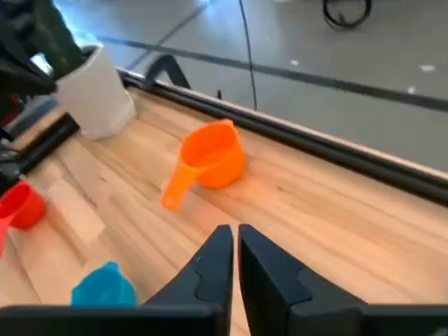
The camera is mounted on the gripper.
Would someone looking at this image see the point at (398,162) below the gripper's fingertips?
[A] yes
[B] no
B
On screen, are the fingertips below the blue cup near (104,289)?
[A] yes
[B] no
B
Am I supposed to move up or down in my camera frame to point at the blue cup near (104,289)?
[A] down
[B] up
A
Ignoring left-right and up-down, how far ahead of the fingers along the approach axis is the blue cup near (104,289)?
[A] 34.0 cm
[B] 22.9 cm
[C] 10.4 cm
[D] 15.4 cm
B
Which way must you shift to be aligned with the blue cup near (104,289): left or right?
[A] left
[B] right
A
